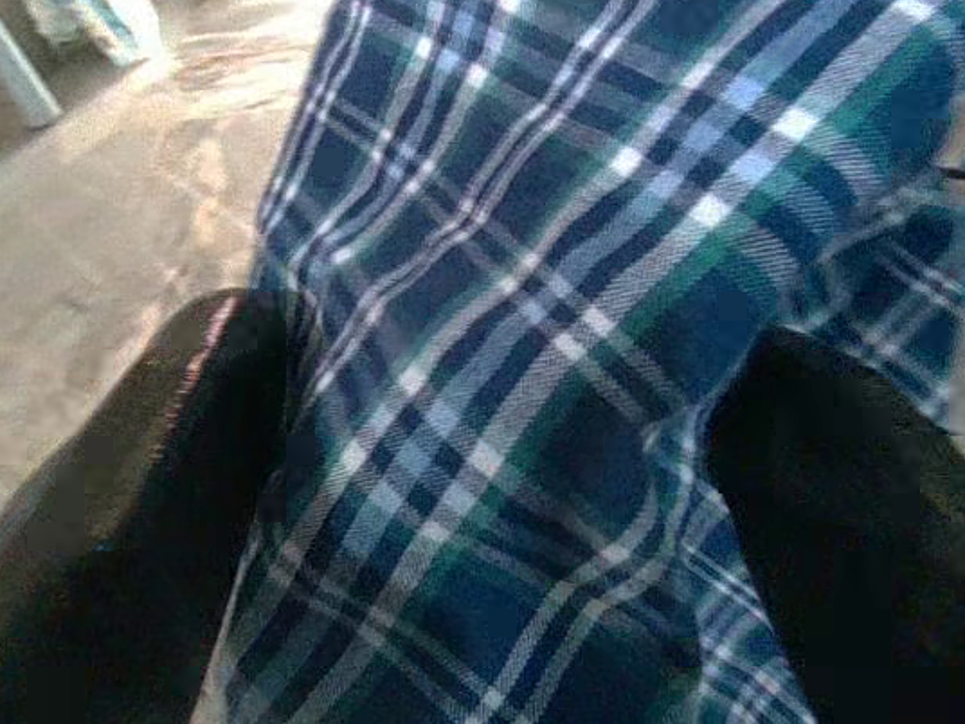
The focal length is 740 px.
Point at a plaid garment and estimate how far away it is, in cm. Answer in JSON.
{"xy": [623, 103], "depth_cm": 8.8}
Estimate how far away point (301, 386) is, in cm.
9.4
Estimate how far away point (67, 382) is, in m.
1.06
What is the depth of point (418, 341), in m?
0.09
